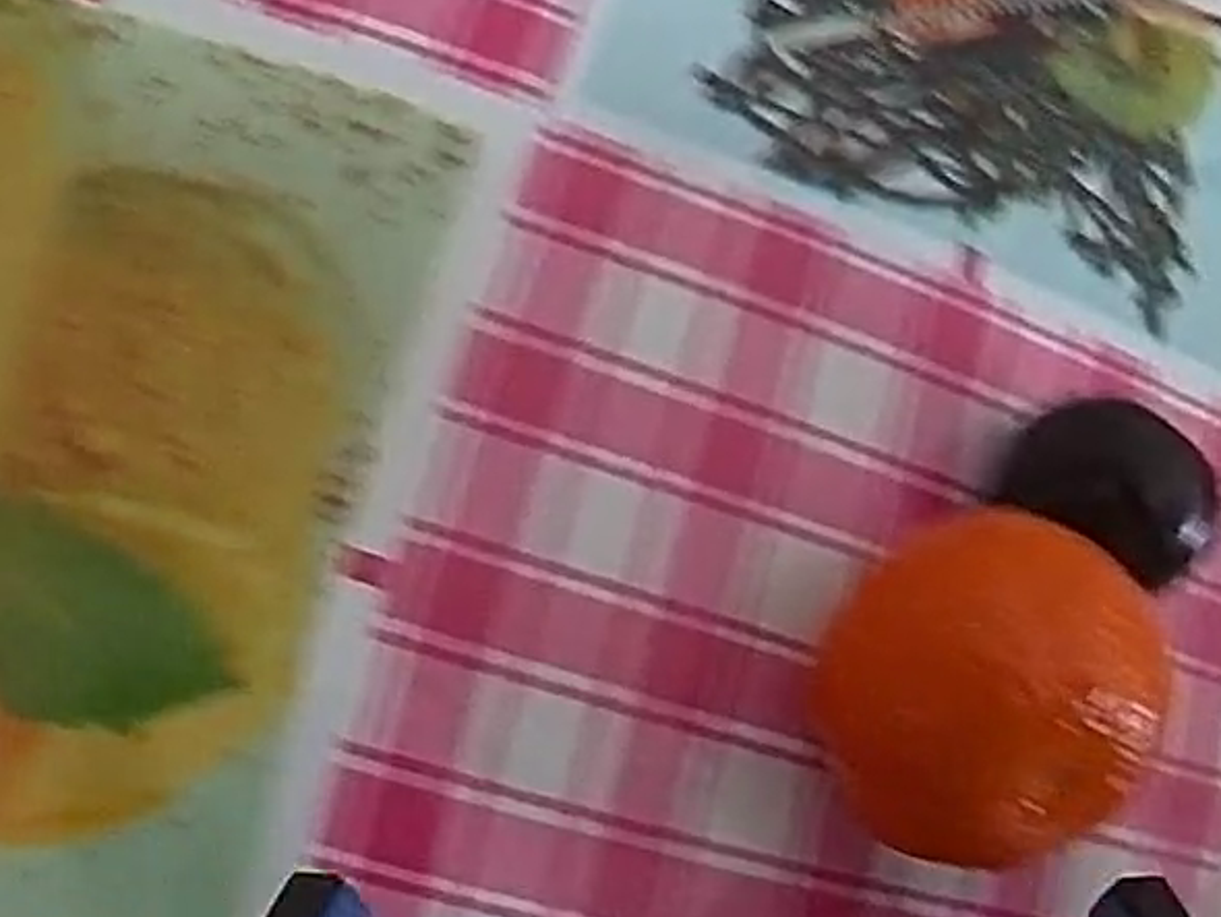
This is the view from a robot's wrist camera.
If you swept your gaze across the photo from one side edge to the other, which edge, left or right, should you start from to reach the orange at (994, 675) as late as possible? left
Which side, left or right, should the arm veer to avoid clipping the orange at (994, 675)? left
